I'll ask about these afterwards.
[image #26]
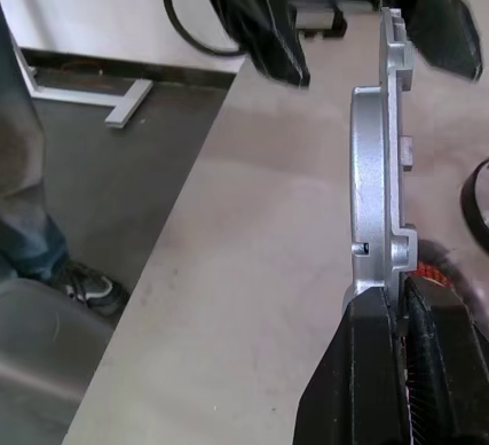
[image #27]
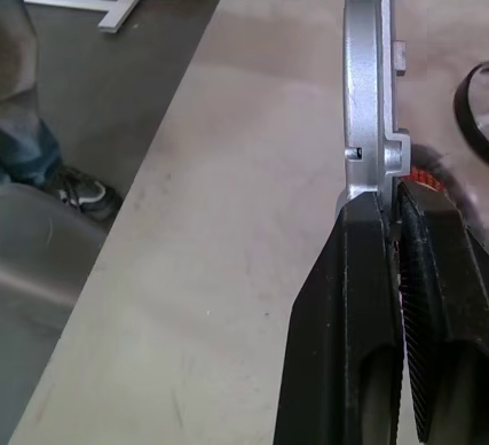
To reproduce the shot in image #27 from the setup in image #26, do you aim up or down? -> Down
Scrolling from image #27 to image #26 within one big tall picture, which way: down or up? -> Up
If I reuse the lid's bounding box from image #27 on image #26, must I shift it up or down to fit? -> Down
